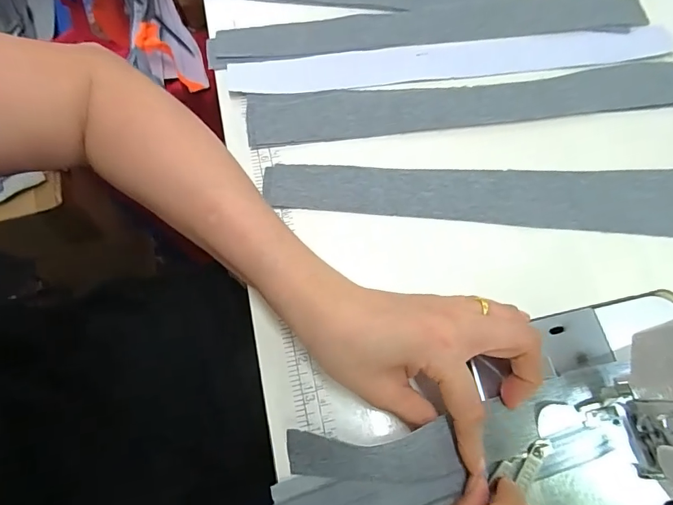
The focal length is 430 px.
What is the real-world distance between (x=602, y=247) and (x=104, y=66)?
37.2 centimetres

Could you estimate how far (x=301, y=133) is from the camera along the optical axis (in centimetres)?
34.8

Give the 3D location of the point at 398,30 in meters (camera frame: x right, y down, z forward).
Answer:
(0.056, -0.199, 0.388)

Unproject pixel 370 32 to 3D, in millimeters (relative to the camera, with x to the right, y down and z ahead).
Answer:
(31, -197, 388)

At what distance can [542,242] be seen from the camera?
328mm

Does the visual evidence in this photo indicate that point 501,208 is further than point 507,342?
Yes

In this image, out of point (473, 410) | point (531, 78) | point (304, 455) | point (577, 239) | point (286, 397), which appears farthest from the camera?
point (531, 78)

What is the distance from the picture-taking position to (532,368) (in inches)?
9.67

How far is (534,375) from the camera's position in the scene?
0.247m

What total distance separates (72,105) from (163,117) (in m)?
0.049

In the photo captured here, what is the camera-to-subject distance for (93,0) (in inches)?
23.45

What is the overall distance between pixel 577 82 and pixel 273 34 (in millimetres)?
269

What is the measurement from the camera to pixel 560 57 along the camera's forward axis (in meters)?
0.378

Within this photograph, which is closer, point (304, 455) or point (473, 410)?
point (473, 410)

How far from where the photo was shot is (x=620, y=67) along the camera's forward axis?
372 millimetres

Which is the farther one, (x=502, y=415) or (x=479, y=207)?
(x=479, y=207)

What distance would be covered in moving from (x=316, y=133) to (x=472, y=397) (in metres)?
0.227

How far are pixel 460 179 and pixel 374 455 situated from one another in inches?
8.19

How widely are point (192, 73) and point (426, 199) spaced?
386mm

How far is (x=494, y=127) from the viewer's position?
357 mm

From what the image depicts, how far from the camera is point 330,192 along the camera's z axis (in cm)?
33.1

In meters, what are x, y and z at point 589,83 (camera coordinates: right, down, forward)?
(0.218, -0.146, 0.365)

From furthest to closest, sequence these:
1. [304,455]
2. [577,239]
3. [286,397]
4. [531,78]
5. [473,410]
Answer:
1. [531,78]
2. [577,239]
3. [286,397]
4. [304,455]
5. [473,410]
